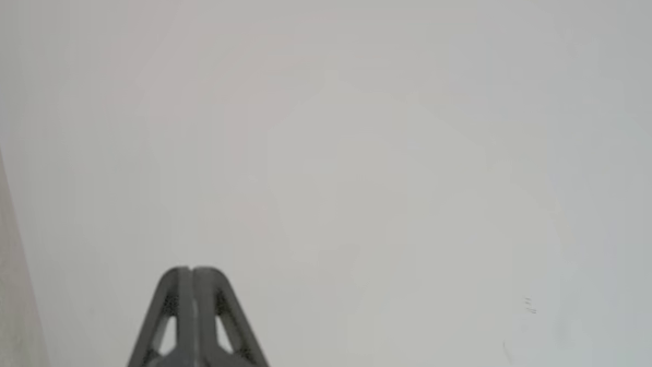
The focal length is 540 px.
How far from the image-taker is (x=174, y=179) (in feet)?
2.072

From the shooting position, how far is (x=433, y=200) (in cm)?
69.8

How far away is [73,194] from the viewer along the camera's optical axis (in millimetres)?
616

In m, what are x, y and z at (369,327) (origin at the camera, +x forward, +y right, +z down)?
(0.787, 0.059, 0.200)

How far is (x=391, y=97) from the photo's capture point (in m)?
0.632

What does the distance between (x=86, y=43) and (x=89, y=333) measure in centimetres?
42.5

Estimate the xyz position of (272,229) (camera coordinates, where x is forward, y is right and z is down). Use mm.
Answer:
(689, -67, 58)

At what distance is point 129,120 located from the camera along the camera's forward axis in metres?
0.587

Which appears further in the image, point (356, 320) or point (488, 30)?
point (356, 320)

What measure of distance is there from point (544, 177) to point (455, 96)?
148 mm

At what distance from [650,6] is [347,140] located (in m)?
0.316

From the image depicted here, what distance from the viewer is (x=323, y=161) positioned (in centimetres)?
65.4

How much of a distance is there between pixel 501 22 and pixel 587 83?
11.6 centimetres

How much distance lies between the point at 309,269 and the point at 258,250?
0.246 ft

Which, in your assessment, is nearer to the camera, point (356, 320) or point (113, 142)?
point (113, 142)

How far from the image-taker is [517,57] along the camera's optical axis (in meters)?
0.627

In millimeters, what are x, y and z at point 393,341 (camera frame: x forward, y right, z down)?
(790, 92, 220)

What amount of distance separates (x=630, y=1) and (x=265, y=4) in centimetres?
35.6

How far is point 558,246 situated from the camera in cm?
74.3

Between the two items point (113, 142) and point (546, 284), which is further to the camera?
point (546, 284)

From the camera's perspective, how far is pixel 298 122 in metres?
0.625
